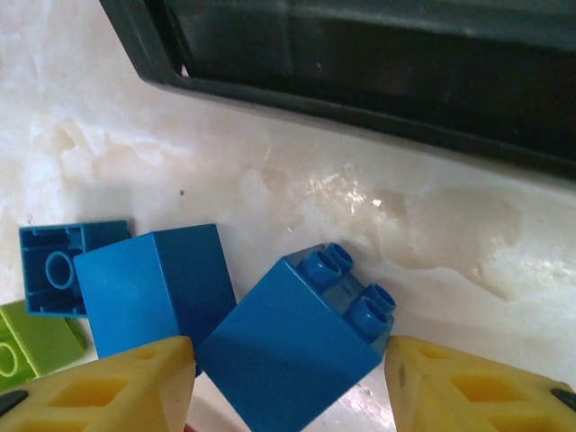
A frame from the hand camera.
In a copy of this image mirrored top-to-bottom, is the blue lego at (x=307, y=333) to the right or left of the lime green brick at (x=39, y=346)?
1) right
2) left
1
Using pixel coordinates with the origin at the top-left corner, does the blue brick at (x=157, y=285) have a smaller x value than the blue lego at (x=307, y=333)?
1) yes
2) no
1
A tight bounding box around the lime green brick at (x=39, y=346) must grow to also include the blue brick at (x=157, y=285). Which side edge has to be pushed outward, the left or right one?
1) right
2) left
1
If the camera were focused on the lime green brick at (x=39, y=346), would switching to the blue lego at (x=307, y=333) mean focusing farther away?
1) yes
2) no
2
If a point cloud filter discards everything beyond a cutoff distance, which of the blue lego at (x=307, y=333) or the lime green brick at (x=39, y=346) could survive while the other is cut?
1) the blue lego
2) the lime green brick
1
